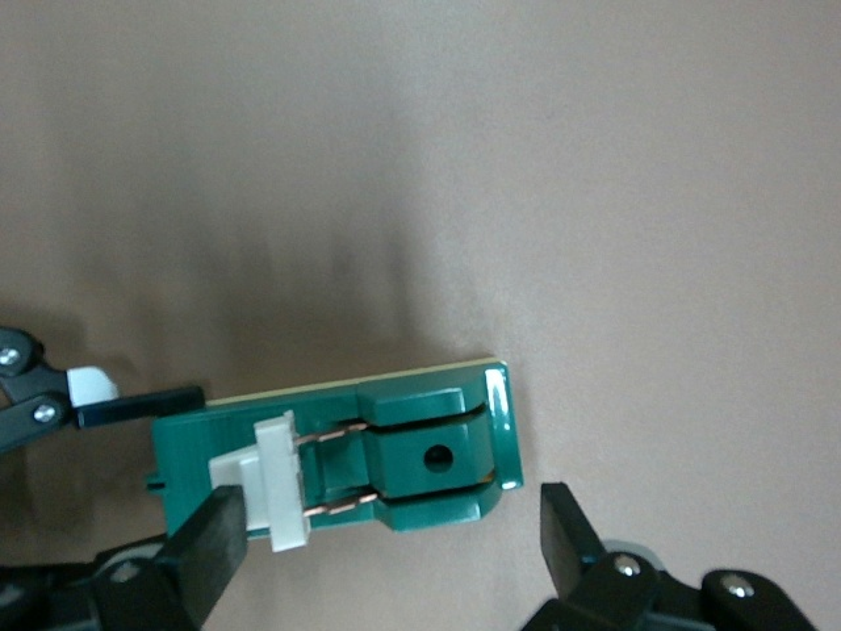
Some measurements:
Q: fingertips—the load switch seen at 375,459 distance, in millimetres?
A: It measures 19 mm.
